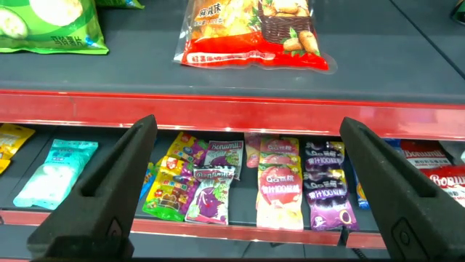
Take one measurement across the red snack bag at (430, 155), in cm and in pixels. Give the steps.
Physical span ≈ 10.6 cm
Edge pixels: (405, 154), (445, 156)
Span in pixels = √((445 − 405)² + (156 − 154)²) = 40 px
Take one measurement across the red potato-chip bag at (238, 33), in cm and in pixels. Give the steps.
Physical span ≈ 16.3 cm
Edge pixels: (182, 31), (316, 36)
Span in pixels = √((316 − 182)² + (36 − 31)²) = 134 px
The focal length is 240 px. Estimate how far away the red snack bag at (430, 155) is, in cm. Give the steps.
Distance from the camera = focal length × physical span / span in pixels = 240 × 10.6 / 40 = 63.6 cm
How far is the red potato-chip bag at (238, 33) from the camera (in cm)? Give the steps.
Distance from the camera = focal length × physical span / span in pixels = 240 × 16.3 / 134 = 29.2 cm
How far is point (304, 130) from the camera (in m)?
0.271
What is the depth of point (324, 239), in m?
0.589
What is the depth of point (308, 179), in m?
0.646
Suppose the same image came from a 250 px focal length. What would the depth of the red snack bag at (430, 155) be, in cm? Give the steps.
Distance from the camera = focal length × physical span / span in pixels = 250 × 10.6 / 40 = 66.2 cm
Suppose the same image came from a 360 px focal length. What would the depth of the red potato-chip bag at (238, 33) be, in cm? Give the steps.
Distance from the camera = focal length × physical span / span in pixels = 360 × 16.3 / 134 = 43.8 cm
